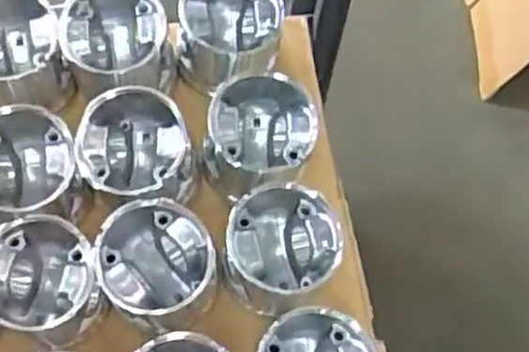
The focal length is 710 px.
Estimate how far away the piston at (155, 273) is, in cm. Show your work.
Opposite edges: (155, 198), (155, 332)
Real span ≈ 11.2 cm
Apparent span = 332 - 198 = 134 px
Depth = focal length * real span / apparent span = 710 * 11.2 / 134 = 59.3 cm
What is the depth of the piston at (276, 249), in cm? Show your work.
Opposite edges: (280, 183), (279, 314)
Real span ≈ 11.2 cm
Apparent span = sqrt((280 - 279)^2 + (314 - 183)^2) = 131 px
Depth = focal length * real span / apparent span = 710 * 11.2 / 131 = 60.7 cm
